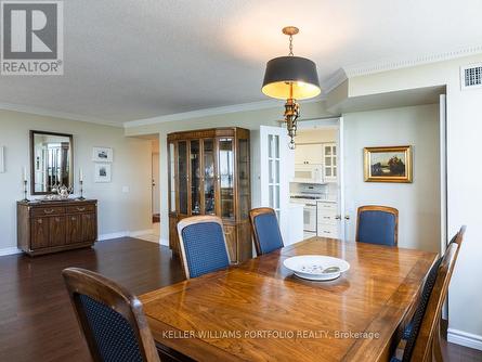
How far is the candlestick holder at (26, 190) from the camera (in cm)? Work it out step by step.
Endpoints: (26, 179), (26, 202)
Physical size ≈ 38.4 cm
Size in pixels = 202 - 179 = 23 px
Focal length ≈ 300 px
Depth = focal length · physical size / size in pixels = 300 · 38.4 / 23 = 500.9 cm
